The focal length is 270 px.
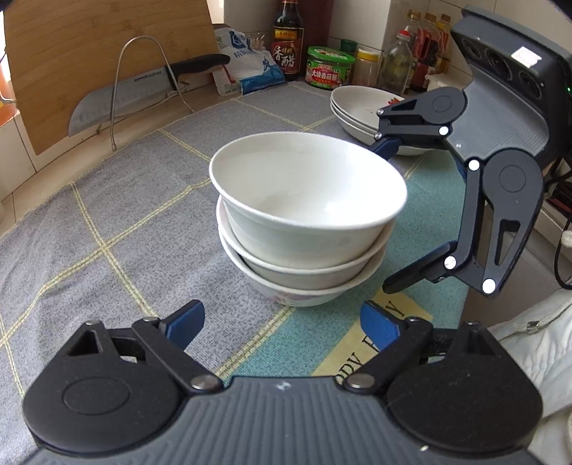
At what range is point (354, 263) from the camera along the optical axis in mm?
130

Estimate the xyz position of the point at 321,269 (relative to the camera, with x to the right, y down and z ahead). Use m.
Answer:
(0.019, 0.014, 0.128)

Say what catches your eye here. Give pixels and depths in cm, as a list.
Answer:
- grey checked cloth (107, 221): 22.6 cm

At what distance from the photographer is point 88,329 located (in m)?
0.075

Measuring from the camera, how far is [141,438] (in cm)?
3.4

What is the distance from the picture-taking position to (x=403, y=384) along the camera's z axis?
0.052m

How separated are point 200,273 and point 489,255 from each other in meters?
0.195

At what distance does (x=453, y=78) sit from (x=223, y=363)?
0.941 meters

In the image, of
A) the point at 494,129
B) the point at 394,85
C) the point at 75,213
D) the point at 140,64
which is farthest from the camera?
the point at 394,85

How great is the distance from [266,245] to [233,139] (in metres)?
0.253

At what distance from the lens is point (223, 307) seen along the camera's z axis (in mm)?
186

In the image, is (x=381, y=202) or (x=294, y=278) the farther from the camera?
(x=381, y=202)

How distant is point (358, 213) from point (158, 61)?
375 millimetres

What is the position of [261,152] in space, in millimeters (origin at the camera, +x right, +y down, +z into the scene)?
(-15, -61, 176)

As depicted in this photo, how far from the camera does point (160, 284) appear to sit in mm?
191

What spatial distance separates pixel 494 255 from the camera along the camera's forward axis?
0.344ft

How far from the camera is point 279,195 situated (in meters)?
0.187

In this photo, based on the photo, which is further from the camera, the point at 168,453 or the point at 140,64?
the point at 140,64
